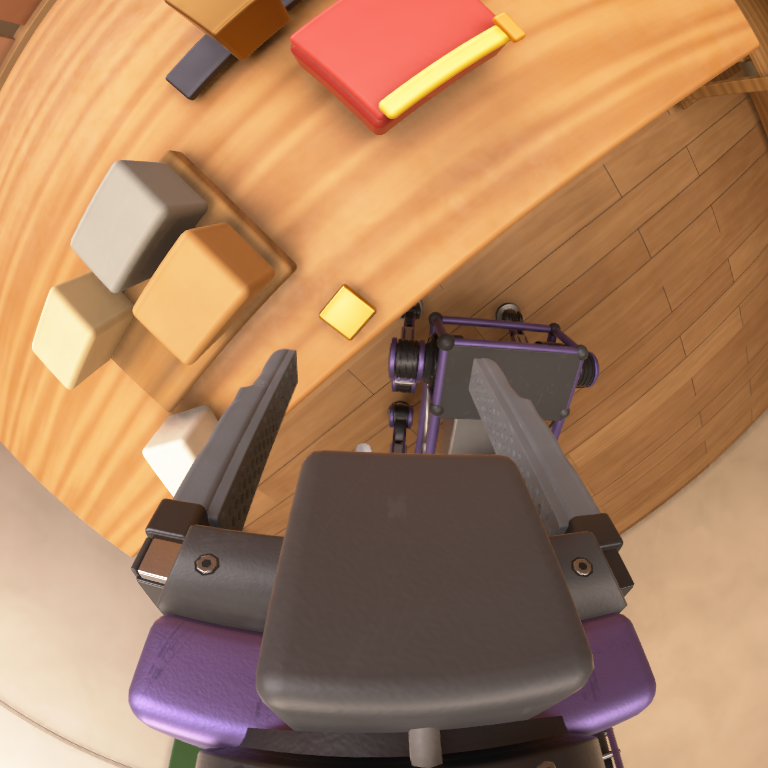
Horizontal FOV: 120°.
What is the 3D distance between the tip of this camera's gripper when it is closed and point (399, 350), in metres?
0.602

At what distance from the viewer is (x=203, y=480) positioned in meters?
0.084

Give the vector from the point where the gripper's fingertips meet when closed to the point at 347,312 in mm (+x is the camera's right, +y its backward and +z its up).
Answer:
(-40, -221, 71)

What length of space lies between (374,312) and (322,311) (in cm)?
5.7

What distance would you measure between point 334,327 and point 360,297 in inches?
1.75

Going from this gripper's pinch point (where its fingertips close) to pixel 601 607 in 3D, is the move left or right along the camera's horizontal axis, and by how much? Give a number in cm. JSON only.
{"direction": "right", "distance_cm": 3.7}

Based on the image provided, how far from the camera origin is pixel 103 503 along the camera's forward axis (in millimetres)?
567

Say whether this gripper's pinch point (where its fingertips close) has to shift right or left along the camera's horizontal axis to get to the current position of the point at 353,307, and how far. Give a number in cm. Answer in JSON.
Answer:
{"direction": "left", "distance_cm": 3.3}

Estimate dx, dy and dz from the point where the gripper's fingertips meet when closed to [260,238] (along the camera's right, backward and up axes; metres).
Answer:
(-0.124, -0.164, 0.139)

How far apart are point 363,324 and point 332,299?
0.044 m

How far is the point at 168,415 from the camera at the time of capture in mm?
465

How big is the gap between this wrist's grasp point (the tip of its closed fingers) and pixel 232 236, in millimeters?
236

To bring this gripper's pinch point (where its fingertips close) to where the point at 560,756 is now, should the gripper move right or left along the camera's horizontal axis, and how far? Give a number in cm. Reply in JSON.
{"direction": "right", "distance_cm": 1.9}

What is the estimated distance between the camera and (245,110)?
0.290 meters

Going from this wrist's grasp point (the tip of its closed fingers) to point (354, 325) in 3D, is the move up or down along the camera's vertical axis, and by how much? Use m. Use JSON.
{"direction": "up", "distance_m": 0.057}

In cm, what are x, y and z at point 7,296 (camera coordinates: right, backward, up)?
(-61.7, -36.0, 14.3)

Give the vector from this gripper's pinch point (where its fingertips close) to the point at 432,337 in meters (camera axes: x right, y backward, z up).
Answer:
(0.104, -0.610, 0.093)

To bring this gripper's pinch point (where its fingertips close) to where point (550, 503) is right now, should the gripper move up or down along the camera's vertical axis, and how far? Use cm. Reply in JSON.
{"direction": "down", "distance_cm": 3.7}

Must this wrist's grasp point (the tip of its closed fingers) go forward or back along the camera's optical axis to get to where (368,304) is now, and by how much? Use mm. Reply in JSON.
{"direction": "forward", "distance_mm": 219}

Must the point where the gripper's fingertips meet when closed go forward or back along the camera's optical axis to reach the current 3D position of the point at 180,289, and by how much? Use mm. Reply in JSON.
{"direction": "forward", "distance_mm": 94}
